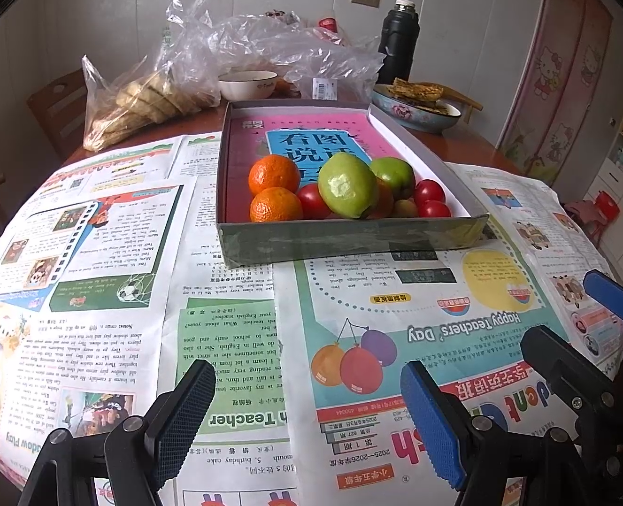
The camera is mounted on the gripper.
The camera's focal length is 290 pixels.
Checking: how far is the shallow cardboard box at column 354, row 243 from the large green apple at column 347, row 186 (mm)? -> 49
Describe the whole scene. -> A shallow box of mixed fruit sits on a table spread with printed newspapers. Behind it are plastic bags, bowls and a dark bottle, with a pale wall in the background. Black gripper fingers reach in from the bottom of the view.
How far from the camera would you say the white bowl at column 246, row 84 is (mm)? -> 437
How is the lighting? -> Soft indoor light, fairly even
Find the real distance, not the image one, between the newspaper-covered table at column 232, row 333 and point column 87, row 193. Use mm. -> 286
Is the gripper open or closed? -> The gripper is open, with a wide gap between its fingers.
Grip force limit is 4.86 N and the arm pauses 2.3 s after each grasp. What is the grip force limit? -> 4.86 N
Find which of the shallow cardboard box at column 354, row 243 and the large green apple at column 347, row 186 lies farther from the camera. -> shallow cardboard box
